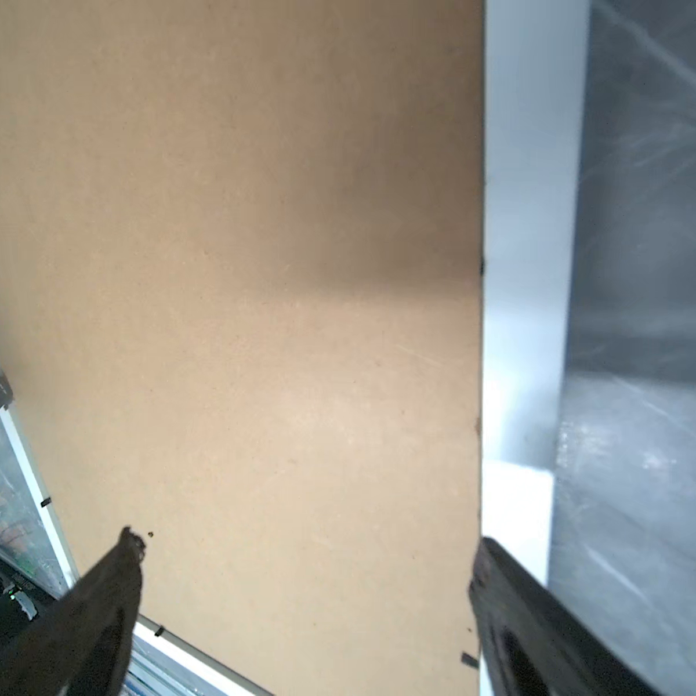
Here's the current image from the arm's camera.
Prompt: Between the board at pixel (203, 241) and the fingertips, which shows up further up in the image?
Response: The board at pixel (203, 241)

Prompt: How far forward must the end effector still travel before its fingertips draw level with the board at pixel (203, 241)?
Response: About 8.0 cm

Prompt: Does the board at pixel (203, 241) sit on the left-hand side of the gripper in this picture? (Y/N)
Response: Y

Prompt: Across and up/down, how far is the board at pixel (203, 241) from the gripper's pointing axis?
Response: Left: 3.4 cm, up: 5.3 cm

